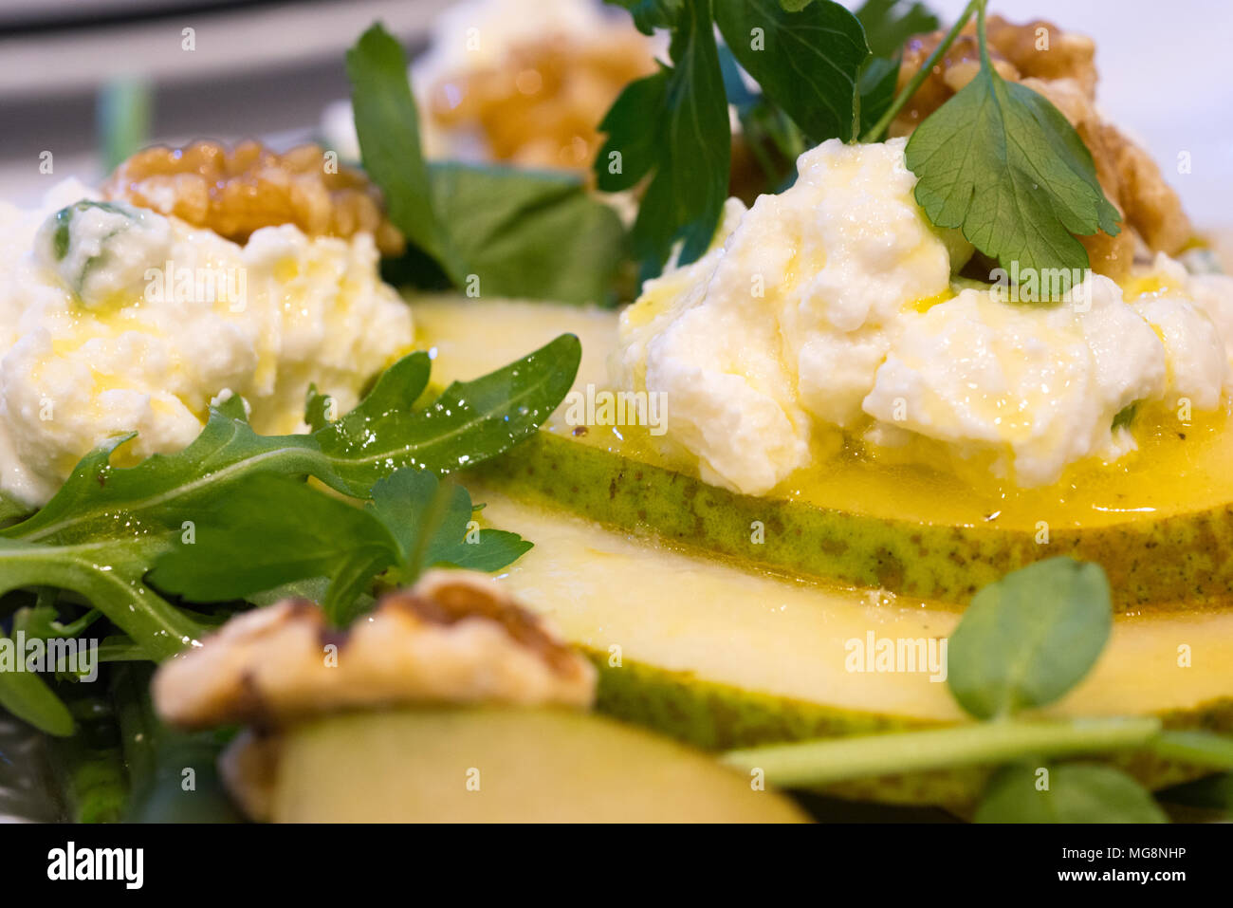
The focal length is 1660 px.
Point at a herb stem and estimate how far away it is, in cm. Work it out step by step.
Location: (938, 750)
Endpoints: (724, 761), (1157, 728)
Span in the image = √((1157 - 724)² + (761 - 728)²) = 434 px
Real span ≈ 3.6 cm
Distance = focal length × real span / span in the image = 1660 × 3.6 / 434 = 13.8 cm
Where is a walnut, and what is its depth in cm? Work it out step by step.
Location: (375, 658)
Endpoints: (156, 677), (579, 656)
Span in the image = √((579 - 156)² + (677 - 656)²) = 424 px
Real span ≈ 3.4 cm
Distance = focal length × real span / span in the image = 1660 × 3.4 / 424 = 13.3 cm
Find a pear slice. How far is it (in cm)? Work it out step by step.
Location: (506, 771)
Endpoints: (280, 760), (794, 805)
Span in the image = √((794 - 280)² + (805 - 760)²) = 516 px
Real span ≈ 4.3 cm
Distance = focal length × real span / span in the image = 1660 × 4.3 / 516 = 13.8 cm
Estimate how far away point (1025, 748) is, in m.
0.14
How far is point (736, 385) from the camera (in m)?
0.16
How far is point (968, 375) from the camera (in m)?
0.15
